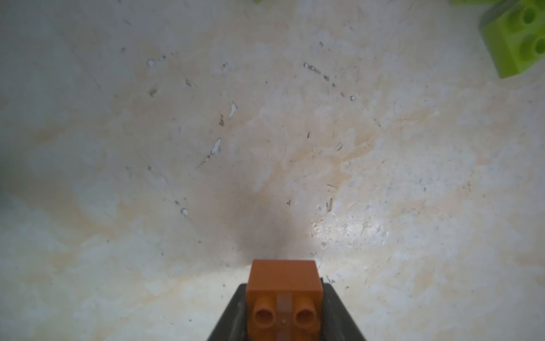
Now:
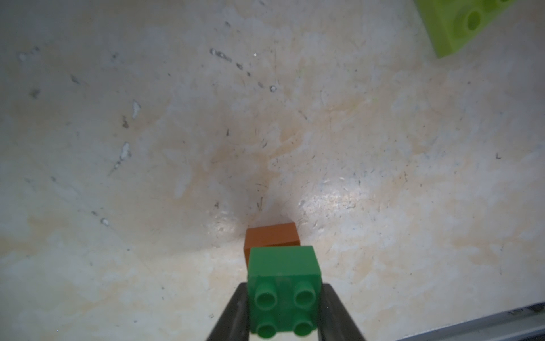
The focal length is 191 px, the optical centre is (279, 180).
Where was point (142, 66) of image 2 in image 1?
[245, 74]
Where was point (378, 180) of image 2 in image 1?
[443, 188]
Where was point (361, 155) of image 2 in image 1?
[428, 162]
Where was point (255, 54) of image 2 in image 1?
[340, 69]
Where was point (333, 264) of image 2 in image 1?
[393, 273]
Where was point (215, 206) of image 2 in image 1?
[287, 204]
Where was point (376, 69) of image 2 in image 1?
[445, 85]
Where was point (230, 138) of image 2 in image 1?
[309, 140]
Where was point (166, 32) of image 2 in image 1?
[269, 48]
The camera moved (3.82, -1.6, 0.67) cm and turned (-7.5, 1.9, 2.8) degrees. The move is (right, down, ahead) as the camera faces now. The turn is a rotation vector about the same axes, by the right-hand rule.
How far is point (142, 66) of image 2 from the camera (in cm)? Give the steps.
Same point in image 1: (245, 74)
Lens distortion: small, but non-square pixels can throw off triangulation
Depth by eye ~ 8.7 cm
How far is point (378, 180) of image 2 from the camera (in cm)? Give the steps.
Same point in image 1: (443, 188)
Lens distortion: small
Without the rotation = (443, 188) rotated by (7.5, -1.9, -2.8) degrees = (433, 155)
Parallax in x = 433 - 378 = 55 px
Pixels from centre = 433 - 279 = 154 px
Depth = (focal length * move right - pixels from centre * move ahead) / parallax = (191 * 3.82 - 154 * 0.67) / 55 = (729.62 - 103.18) / 55 = 626.44 / 55 = 11.4 cm
